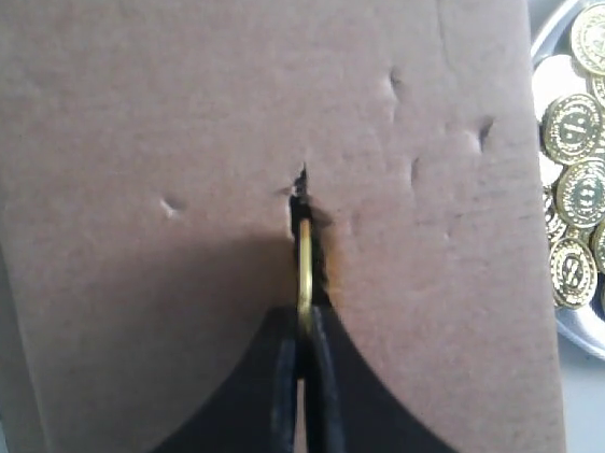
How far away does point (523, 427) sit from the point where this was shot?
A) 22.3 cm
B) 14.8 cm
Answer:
B)
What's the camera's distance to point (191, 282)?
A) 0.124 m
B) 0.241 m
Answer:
A)
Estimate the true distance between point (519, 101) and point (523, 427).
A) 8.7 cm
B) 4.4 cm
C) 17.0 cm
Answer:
A)
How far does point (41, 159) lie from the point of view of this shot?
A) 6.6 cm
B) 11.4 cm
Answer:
B)
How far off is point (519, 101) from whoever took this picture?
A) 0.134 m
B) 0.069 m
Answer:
A)
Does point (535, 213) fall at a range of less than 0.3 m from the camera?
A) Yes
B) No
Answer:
A)
